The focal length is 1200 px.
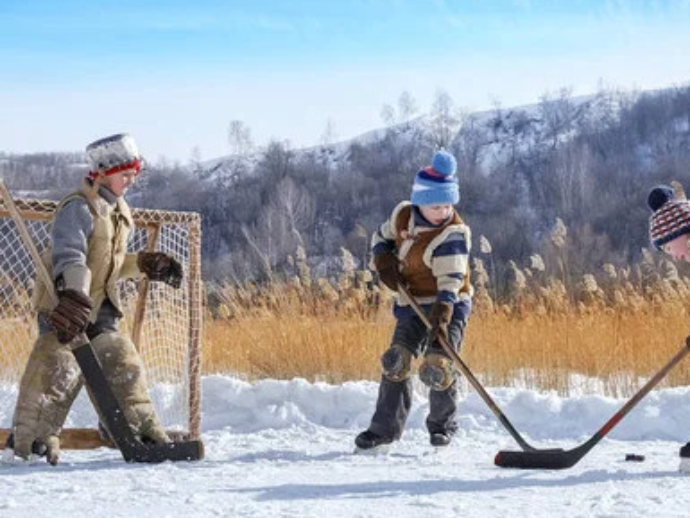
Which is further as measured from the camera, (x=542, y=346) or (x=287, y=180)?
(x=287, y=180)

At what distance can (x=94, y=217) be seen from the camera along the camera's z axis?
4.92 metres

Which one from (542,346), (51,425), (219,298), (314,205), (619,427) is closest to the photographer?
(51,425)

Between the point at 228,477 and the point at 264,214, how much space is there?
5185 centimetres

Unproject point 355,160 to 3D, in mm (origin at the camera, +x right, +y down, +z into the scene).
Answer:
(626, -5673, 69444)

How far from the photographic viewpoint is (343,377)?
7634mm

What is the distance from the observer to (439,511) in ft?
12.0

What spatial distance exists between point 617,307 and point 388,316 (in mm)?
1688

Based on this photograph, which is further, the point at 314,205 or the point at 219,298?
the point at 314,205

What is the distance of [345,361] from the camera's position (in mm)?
7637

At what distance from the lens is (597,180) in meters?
61.4

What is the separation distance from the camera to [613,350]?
7535 mm

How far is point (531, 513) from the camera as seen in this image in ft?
11.9

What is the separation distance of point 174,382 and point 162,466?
269 centimetres

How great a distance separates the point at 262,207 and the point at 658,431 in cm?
5246

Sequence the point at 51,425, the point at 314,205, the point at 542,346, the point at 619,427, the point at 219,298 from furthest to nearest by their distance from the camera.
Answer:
the point at 314,205 > the point at 219,298 > the point at 542,346 > the point at 619,427 > the point at 51,425

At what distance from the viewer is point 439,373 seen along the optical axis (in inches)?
199

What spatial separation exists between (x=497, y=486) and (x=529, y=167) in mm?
65341

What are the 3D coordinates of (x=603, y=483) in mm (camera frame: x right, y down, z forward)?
(941, 817, 4340)

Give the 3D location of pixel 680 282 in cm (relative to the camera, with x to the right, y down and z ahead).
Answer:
(251, 17, 892)

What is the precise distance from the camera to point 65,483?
4.33 meters

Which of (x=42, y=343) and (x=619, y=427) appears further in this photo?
(x=619, y=427)

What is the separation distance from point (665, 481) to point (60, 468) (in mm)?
2354
